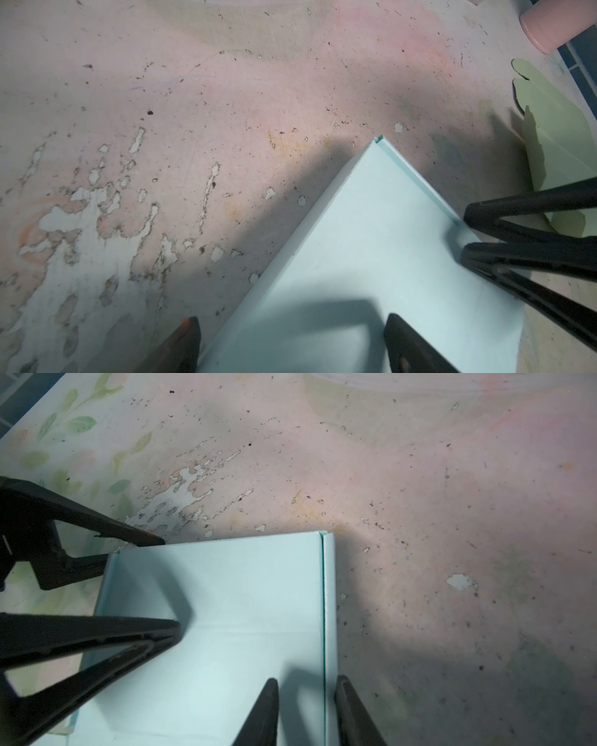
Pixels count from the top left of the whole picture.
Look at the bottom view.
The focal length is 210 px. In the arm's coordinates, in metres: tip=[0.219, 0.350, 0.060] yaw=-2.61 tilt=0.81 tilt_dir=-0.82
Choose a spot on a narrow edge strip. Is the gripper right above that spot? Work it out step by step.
Narrow edge strip: at (329, 599)
Going straight down, the gripper lands at: (305, 685)
Error right in the image ≈ 0.014 m
Error up in the image ≈ 0.038 m
Image right, in the arm's axes = (cos(yaw), sin(yaw)) = (cos(-2.61), sin(-2.61)) = (-0.862, -0.507)
Image up, in the arm's axes = (-sin(yaw), cos(yaw)) = (0.507, -0.862)
Move = error right · image right + error up · image up = 0.014 · (-0.862, -0.507) + 0.038 · (0.507, -0.862) = (0.007, -0.040) m
New position = tip + move = (0.219, 0.350) + (0.007, -0.040) = (0.226, 0.310) m
Length of the move = √(0.007² + (-0.040)²) = 0.041 m
Lined up (within 0.02 m)? 0.041 ≥ 0.02, so no
